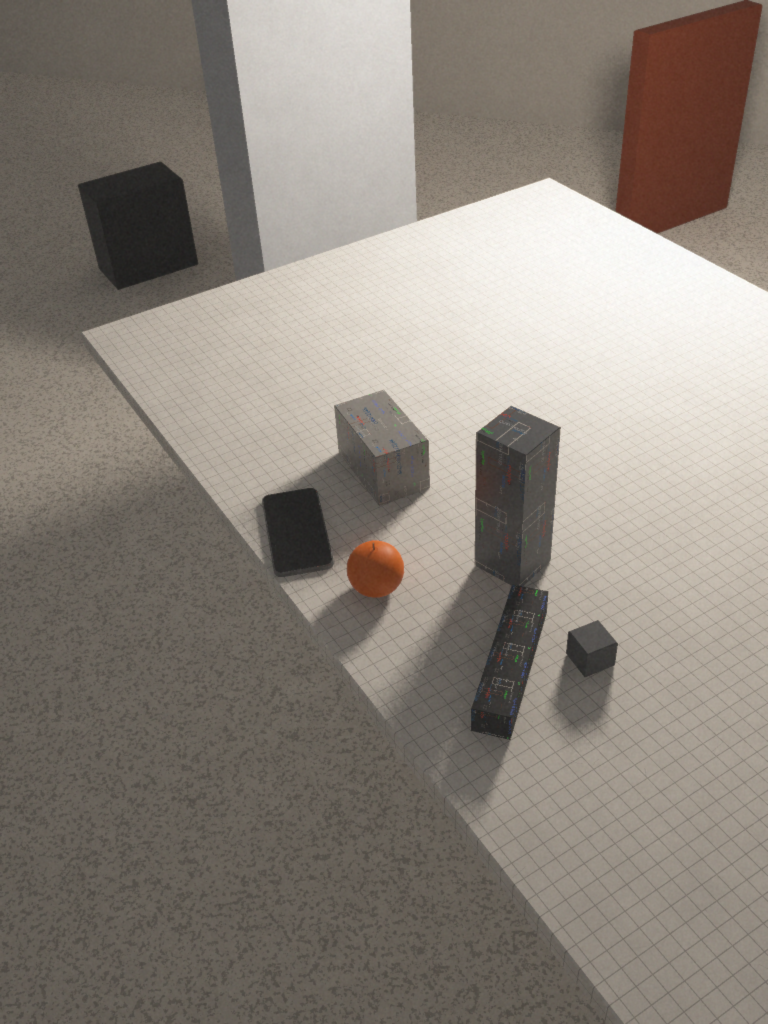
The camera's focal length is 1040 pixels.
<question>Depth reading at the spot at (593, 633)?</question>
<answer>1.13 m</answer>
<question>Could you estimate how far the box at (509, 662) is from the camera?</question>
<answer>1.11 m</answer>
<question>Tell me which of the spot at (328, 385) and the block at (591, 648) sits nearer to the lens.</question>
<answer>the block at (591, 648)</answer>
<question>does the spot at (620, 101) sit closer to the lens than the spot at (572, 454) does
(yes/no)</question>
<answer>no</answer>
